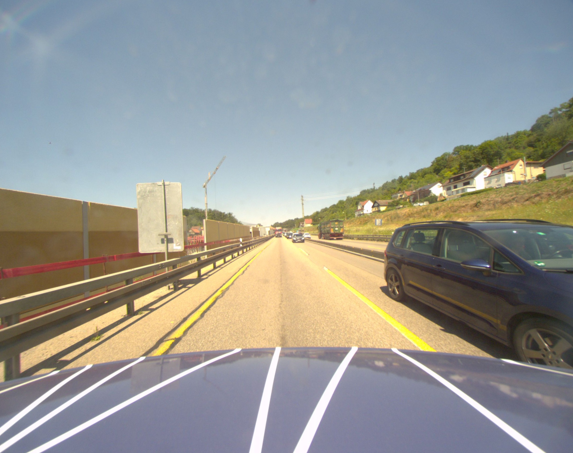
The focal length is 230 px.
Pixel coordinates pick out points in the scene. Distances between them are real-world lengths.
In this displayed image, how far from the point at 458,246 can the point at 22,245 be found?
38.6ft

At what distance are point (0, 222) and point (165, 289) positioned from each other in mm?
5656

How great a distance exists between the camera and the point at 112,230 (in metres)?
10.4

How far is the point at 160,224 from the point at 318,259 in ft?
29.1

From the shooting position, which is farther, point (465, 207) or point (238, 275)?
point (465, 207)

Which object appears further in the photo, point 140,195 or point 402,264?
point 140,195

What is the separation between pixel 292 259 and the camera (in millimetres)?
13770

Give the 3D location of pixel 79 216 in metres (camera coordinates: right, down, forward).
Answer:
(-8.30, -0.40, 8.73)

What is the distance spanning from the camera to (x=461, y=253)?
175 inches

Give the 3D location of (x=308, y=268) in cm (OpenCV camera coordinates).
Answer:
(94, 190, 1008)

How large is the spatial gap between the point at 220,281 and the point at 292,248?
50.8 ft

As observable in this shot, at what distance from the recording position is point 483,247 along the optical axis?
14.6ft

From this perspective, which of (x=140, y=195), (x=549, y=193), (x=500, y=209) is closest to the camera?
(x=140, y=195)

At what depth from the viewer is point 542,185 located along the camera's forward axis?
42.8 meters

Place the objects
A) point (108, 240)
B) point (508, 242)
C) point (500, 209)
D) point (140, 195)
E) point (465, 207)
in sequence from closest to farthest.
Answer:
point (508, 242)
point (140, 195)
point (108, 240)
point (500, 209)
point (465, 207)

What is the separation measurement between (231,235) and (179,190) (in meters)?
29.5

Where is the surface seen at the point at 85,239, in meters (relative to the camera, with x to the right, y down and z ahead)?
(-8.24, 0.55, 8.91)

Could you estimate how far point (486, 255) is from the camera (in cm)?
446

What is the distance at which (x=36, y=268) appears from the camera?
6.97 m

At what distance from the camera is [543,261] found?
11.4ft

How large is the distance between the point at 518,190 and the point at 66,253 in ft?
221

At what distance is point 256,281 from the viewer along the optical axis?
307 inches
